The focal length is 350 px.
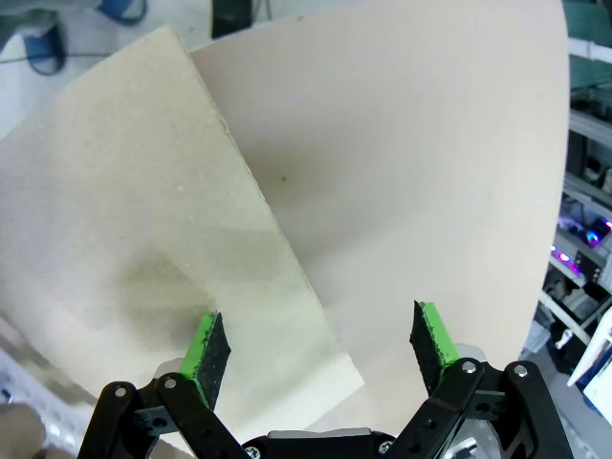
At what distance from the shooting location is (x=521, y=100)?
24.6cm

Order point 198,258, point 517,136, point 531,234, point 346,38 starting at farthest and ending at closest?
point 531,234
point 517,136
point 346,38
point 198,258

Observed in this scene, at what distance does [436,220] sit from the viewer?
281 millimetres

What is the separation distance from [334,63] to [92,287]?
0.178 metres

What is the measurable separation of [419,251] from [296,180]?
0.133m

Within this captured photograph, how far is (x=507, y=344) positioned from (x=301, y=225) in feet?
1.371

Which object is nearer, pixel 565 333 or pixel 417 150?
pixel 417 150

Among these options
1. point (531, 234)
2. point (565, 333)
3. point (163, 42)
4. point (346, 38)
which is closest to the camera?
point (163, 42)

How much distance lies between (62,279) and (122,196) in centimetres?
4.6

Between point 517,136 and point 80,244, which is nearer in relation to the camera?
point 80,244

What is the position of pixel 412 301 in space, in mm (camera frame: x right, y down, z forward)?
(103, 63, 325)

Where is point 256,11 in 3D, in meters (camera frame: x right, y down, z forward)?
(-0.139, -0.629, 0.827)

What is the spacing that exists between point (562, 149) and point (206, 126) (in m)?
0.358

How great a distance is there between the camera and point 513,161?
27.6cm

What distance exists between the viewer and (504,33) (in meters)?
0.210

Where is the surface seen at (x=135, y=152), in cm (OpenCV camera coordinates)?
(-6.1, -3.0, 11.2)

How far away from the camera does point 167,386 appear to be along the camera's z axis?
3.81 inches

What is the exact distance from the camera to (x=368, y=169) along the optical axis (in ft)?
0.779

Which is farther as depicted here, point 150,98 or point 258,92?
point 258,92

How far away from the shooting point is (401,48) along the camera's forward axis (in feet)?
0.651

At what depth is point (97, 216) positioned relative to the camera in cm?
11.6

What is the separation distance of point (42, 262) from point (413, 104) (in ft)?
0.768

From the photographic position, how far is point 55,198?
10.6 centimetres
